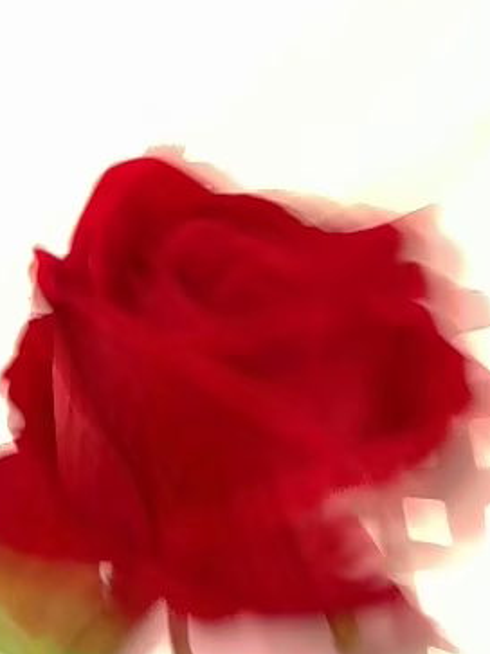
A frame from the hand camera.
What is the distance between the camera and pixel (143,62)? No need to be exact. 254 mm
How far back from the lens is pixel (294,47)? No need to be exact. 276 mm
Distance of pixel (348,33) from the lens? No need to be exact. 286 mm
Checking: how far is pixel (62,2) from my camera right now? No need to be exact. 249 mm
